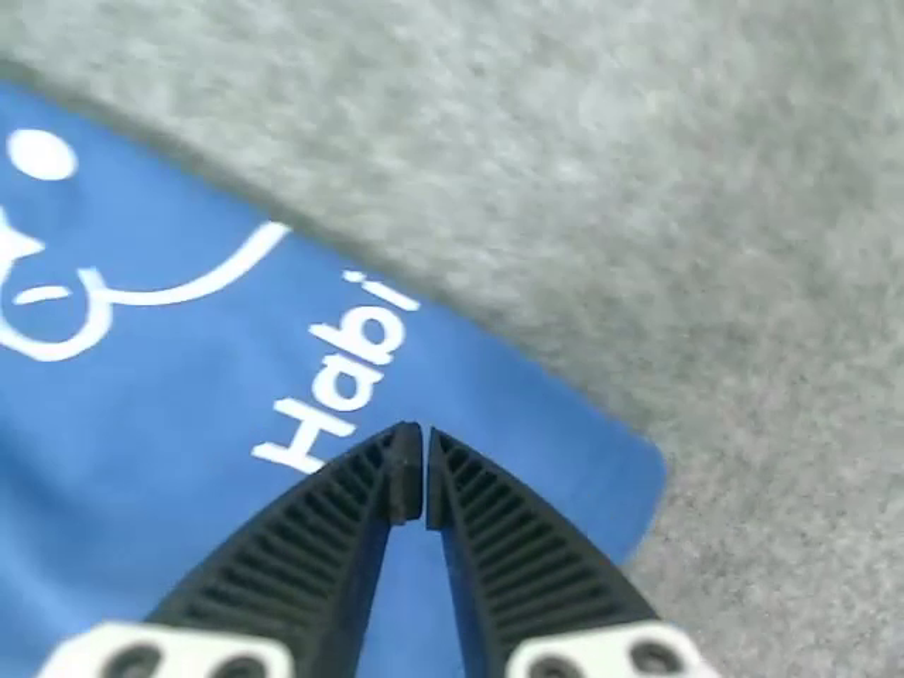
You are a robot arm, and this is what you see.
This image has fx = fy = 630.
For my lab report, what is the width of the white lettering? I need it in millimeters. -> 15
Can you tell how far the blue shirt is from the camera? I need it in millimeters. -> 164
